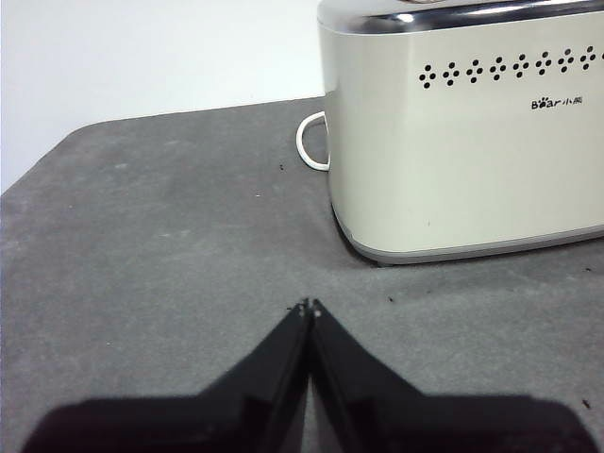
> What's the straight distance from pixel column 542, row 297 over to pixel column 125, row 352? (in inches) No need to be exact.
11 inches
> Going by depth from the camera, is pixel column 257, row 73 the nearer one relative to pixel column 226, row 335?
nope
> What distance is pixel column 125, row 352 from the camera at? (in inches) No need to be exact.
11 inches
> How far off is pixel column 356, row 95 from whoever took this picture? (in inches) No need to be exact.
10 inches
> Check: pixel column 46, row 359 nearer than 5 inches to camera?
nope
> In three-dimensional space, how far apart are pixel column 356, row 95 and pixel column 187, row 356? (in inches) No need to be exact.
8 inches
> What is the depth value of pixel column 187, row 356? (in inches) No need to be exact.
11 inches
